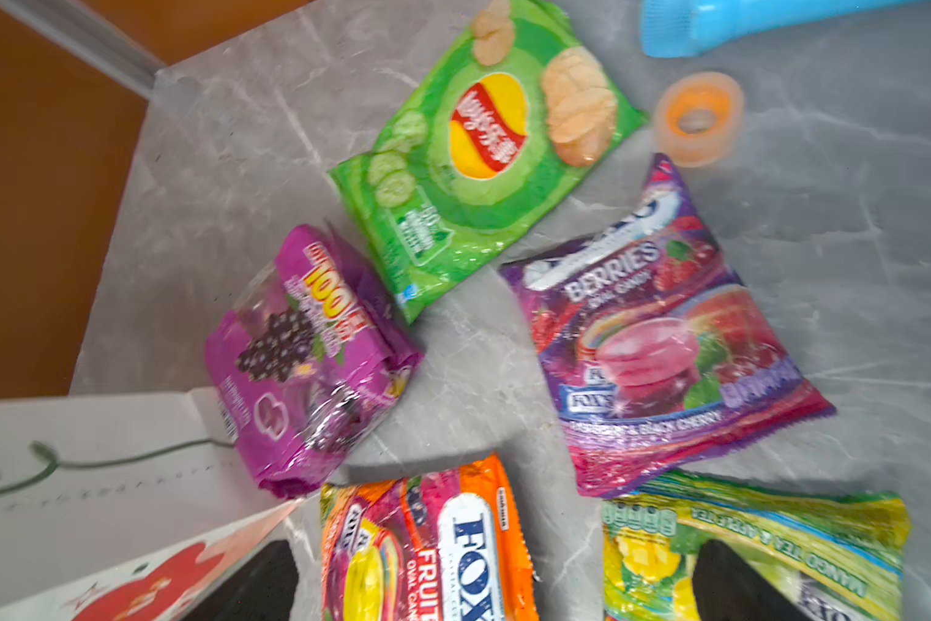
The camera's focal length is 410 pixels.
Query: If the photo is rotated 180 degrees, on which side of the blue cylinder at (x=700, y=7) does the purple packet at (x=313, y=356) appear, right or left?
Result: right
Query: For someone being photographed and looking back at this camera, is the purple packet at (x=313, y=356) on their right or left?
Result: right
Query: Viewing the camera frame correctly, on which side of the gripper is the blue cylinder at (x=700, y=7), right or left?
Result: right
